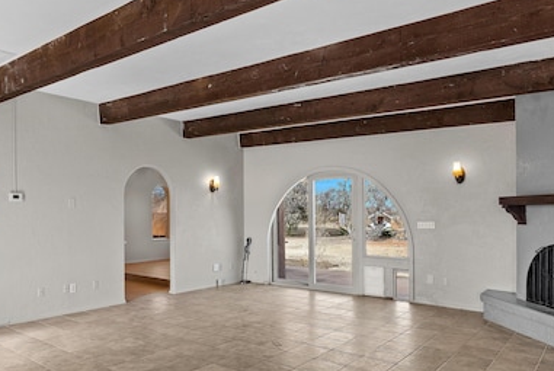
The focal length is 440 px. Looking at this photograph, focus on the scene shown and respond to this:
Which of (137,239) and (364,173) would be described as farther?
(137,239)

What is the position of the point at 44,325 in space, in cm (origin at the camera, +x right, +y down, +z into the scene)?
(-307, 184, 549)

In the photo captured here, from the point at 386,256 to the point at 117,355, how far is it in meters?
4.78

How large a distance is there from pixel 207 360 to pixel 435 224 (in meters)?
4.36

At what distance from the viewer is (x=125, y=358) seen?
426 cm

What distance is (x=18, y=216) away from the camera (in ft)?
18.3

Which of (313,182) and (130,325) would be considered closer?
(130,325)

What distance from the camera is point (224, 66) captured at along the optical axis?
491cm

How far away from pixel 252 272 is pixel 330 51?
574cm

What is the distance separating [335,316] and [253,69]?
3.52m

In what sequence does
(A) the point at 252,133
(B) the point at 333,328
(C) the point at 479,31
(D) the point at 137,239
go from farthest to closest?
(D) the point at 137,239, (A) the point at 252,133, (B) the point at 333,328, (C) the point at 479,31

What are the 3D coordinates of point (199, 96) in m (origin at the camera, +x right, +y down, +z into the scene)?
(-0.95, -1.06, 5.37)

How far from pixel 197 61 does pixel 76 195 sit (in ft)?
9.68

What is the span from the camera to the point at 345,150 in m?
7.92

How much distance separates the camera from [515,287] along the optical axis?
6140 millimetres

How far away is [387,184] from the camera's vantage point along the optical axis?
24.4ft

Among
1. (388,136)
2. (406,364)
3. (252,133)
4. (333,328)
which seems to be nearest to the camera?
(406,364)

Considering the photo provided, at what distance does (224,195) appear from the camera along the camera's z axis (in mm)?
8794

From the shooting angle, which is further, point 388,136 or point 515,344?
point 388,136

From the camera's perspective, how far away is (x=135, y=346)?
4642 mm

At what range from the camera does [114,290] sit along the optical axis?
6683mm

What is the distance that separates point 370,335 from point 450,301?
224cm

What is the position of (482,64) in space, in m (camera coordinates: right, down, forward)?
(2.21, -1.29, 4.92)
